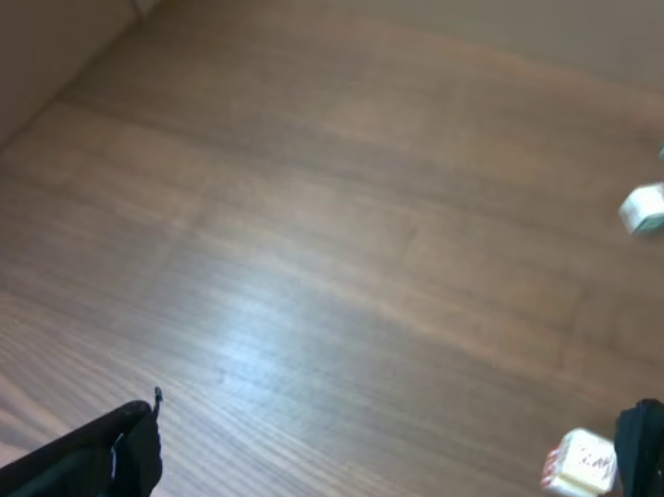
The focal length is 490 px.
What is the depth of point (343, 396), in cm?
39.3
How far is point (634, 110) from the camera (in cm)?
54.5
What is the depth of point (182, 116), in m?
0.55
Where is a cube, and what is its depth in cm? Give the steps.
Location: (649, 207)
Endpoints: (637, 187), (657, 229)
Size in the image = sqrt((657 - 637)^2 + (229 - 187)^2) = 47 px
True size: about 4.5 cm
Distance = focal length * true size / size in the image = 490 * 4.5 / 47 = 46.9 cm
